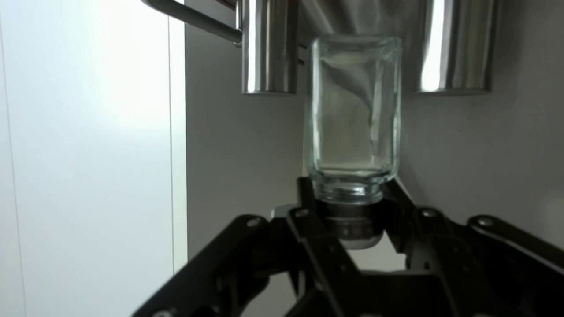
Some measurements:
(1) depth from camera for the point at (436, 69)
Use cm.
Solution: 13 cm
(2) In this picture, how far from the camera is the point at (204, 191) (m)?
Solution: 0.35 m
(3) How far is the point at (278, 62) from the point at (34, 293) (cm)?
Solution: 53 cm
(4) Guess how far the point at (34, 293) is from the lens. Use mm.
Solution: 469 mm
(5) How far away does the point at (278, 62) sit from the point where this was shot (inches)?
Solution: 7 in
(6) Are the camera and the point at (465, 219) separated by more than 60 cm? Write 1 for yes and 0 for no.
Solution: 0
